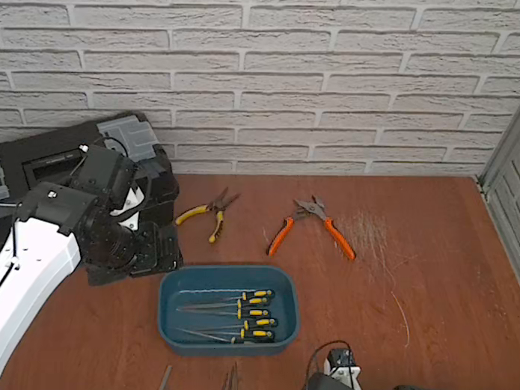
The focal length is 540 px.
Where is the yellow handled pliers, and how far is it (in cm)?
(219, 203), 117.3 cm
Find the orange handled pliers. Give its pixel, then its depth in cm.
(304, 209), 116.3 cm
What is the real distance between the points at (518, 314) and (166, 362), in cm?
66.4
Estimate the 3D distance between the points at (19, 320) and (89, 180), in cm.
19.5
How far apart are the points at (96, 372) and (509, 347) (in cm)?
73.6
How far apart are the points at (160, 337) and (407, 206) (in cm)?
64.9
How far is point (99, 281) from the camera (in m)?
0.73
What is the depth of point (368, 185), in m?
1.23
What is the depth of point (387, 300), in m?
1.03
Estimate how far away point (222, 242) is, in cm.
111.9
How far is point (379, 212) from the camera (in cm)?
117.0
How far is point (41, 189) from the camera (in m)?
0.58
